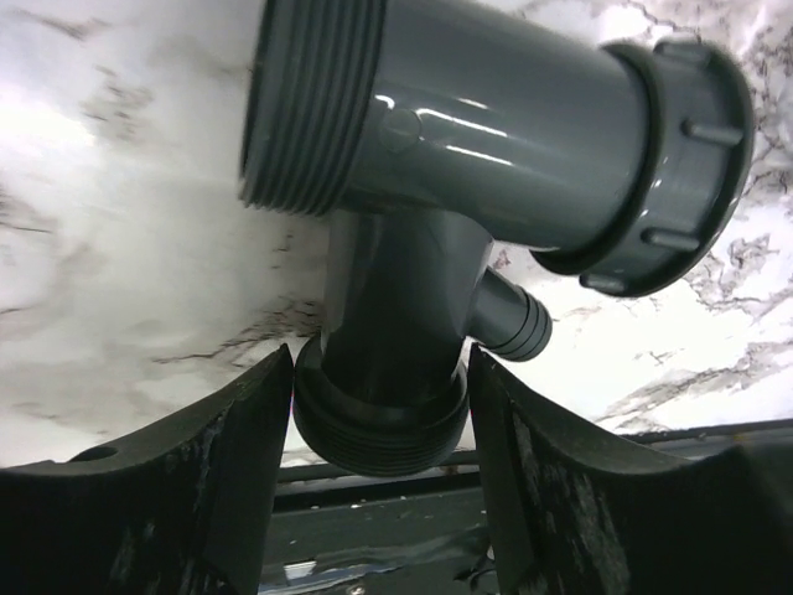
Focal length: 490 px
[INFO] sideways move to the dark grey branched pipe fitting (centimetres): right by 1.5
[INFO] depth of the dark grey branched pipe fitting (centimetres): 8.6
